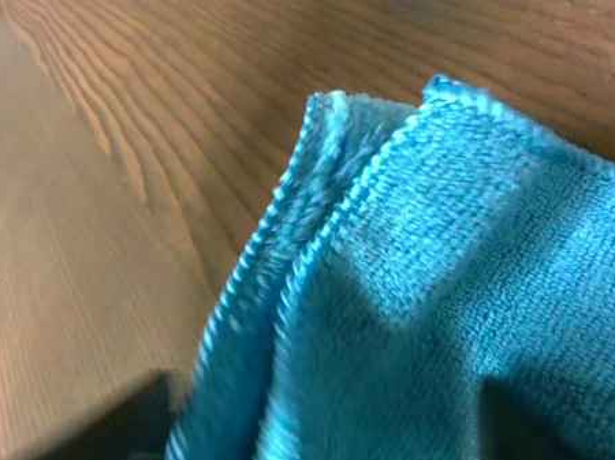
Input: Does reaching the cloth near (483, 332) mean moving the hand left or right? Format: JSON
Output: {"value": "right"}
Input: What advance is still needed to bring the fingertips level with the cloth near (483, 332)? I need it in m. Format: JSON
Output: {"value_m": 0.02}
